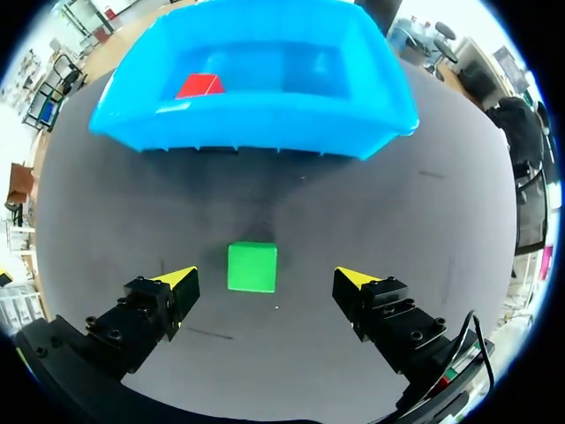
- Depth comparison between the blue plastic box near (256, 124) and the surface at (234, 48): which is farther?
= surface at (234, 48)
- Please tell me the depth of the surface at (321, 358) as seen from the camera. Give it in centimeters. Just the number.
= 12.5
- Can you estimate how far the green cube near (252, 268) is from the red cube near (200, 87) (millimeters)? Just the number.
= 144
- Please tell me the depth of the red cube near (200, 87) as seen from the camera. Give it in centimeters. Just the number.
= 12.2
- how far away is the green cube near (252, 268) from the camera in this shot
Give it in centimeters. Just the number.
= 11.1
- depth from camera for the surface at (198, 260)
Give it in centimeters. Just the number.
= 14.1
